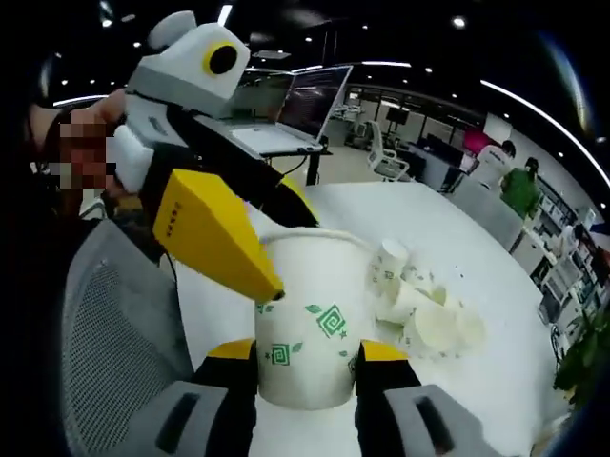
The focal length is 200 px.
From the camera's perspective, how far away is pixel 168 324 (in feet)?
0.722

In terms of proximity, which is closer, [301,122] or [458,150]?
[301,122]

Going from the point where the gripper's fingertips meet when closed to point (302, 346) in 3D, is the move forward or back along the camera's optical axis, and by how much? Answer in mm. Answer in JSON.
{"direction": "back", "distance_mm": 55}

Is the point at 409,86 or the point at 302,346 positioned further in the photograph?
the point at 409,86

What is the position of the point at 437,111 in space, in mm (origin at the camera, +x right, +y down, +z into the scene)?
(3076, -3032, 3150)

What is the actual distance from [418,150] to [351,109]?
85.54 inches

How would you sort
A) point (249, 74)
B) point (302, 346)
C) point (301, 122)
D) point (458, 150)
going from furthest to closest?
1. point (249, 74)
2. point (458, 150)
3. point (301, 122)
4. point (302, 346)

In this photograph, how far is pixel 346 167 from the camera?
320.9 centimetres

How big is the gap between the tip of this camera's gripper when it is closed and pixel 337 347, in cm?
5.4

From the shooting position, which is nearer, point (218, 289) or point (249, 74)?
point (218, 289)

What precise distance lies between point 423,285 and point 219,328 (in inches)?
12.91

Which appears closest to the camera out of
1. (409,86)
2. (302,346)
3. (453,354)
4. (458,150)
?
(302,346)

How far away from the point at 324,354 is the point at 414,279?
0.966 feet

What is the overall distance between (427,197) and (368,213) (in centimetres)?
49.4

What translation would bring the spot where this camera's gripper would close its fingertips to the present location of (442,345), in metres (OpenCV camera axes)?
(0.158, 0.073, 0.052)

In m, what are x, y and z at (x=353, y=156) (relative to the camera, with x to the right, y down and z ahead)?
(1.024, -1.847, 3.970)

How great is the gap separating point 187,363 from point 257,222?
32.6 cm

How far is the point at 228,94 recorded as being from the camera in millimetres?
111

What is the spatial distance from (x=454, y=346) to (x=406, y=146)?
454.0 centimetres

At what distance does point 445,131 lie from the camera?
3.185m

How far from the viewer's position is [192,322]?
0.238 m

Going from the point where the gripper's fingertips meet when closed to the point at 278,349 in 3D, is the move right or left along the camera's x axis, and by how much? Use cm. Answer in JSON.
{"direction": "left", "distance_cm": 2.3}

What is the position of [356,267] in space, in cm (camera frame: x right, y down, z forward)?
(2.3, 1.2, 8.9)

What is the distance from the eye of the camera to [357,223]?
20.03 inches

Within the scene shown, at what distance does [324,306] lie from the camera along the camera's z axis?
0.252 ft

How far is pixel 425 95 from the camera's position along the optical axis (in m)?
3.115

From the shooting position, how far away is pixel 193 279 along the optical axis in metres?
0.296
